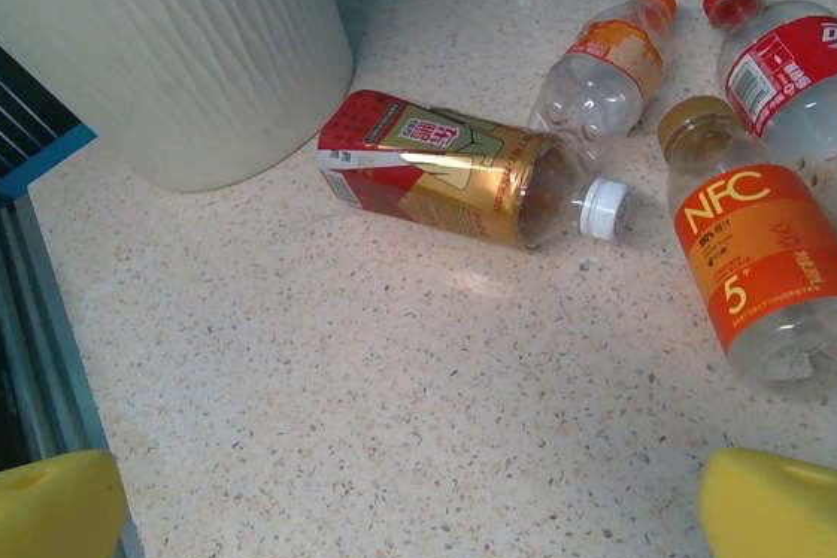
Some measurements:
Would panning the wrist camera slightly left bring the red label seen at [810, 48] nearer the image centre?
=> No
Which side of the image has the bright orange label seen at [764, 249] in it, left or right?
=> Right
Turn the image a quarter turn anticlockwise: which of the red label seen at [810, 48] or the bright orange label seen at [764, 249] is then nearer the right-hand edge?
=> The bright orange label
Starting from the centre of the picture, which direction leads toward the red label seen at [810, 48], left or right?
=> Right
